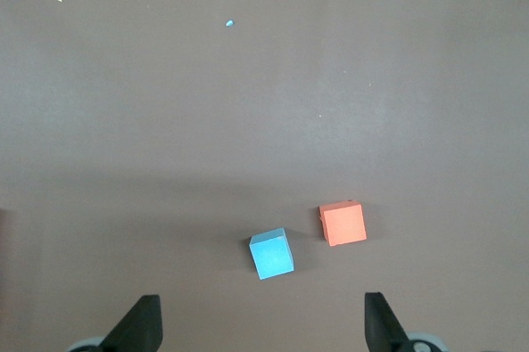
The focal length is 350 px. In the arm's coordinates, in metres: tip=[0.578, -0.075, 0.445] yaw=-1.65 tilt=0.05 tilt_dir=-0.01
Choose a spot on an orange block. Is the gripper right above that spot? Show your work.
Orange block: at (343, 217)
Going straight down, the gripper lands at: (279, 190)
Error right in the image ≈ 0.103 m
Error up in the image ≈ -0.038 m
Image right, in the arm's axes = (cos(yaw), sin(yaw)) = (cos(-1.65), sin(-1.65)) = (-0.079, -0.997)
Image up, in the arm's axes = (-sin(yaw), cos(yaw)) = (0.997, -0.079)
Move = error right × image right + error up × image up = 0.103 × (-0.079, -0.997) + (-0.038) × (0.997, -0.079) = (-0.046, -0.100) m
Target = tip + move = (0.578, -0.075) + (-0.046, -0.100) = (0.532, -0.175) m
Distance to move = √((-0.046)² + (-0.100)²) = 0.110 m
Lined up (within 0.02 m)? 0.110 ≥ 0.02, so no
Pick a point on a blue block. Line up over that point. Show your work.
Blue block: at (269, 247)
Going straight down, the gripper lands at: (279, 190)
Error right in the image ≈ -0.015 m
Error up in the image ≈ -0.085 m
Image right, in the arm's axes = (cos(yaw), sin(yaw)) = (cos(-1.65), sin(-1.65)) = (-0.079, -0.997)
Image up, in the arm's axes = (-sin(yaw), cos(yaw)) = (0.997, -0.079)
Move = error right × image right + error up × image up = -0.015 × (-0.079, -0.997) + (-0.085) × (0.997, -0.079) = (-0.084, 0.022) m
Target = tip + move = (0.578, -0.075) + (-0.084, 0.022) = (0.494, -0.053) m
Distance to move = √((-0.084)² + 0.022²) = 0.087 m
Already lined up (within 0.02 m)? 0.087 ≥ 0.02, so no
